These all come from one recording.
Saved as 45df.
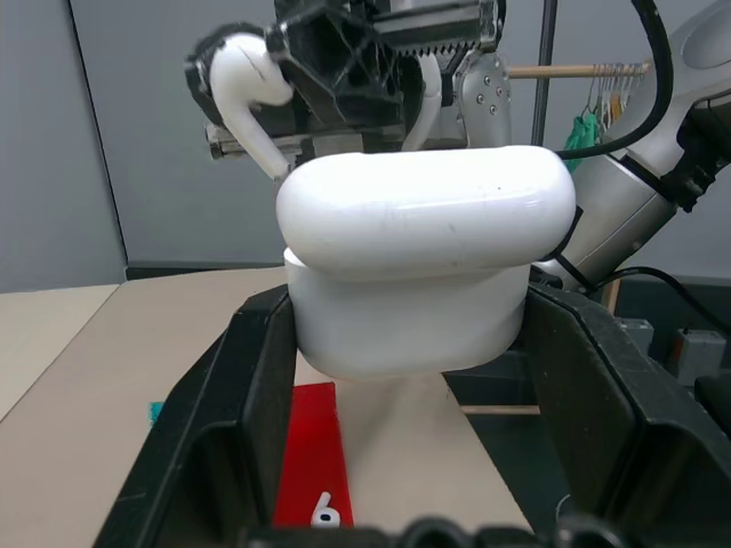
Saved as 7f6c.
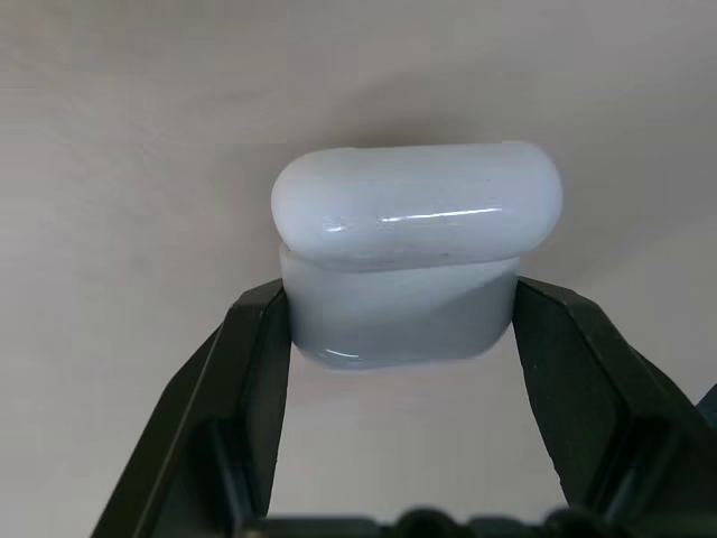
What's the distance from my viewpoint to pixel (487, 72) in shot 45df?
About 24.0cm
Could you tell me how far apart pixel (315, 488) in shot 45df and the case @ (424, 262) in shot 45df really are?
About 26.2cm
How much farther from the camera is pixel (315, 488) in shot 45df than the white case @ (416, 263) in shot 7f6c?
21.0cm
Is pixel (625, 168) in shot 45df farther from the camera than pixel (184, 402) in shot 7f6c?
Yes
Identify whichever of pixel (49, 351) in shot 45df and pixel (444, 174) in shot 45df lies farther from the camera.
Pixel (49, 351) in shot 45df
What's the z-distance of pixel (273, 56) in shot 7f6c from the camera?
About 9.1cm
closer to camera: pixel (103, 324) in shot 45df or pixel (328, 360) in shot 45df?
Pixel (328, 360) in shot 45df
